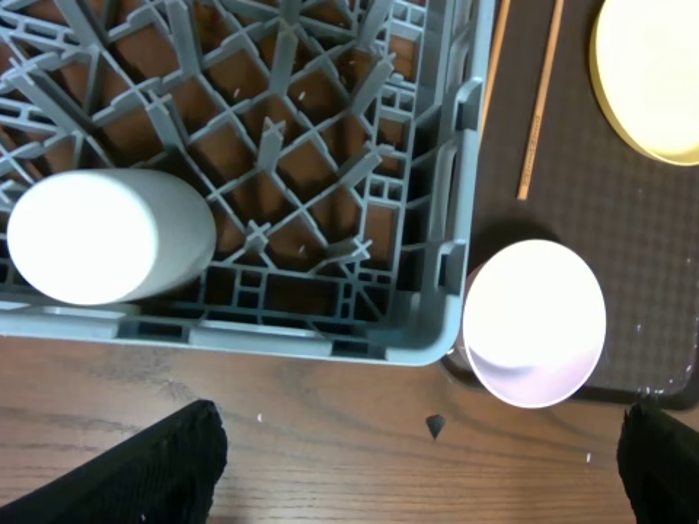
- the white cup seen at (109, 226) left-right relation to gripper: left
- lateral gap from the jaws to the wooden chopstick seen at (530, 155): 9.5 centimetres to the right
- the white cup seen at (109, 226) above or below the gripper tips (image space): above
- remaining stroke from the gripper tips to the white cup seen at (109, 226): 11.3 centimetres
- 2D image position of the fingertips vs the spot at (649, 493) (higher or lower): higher
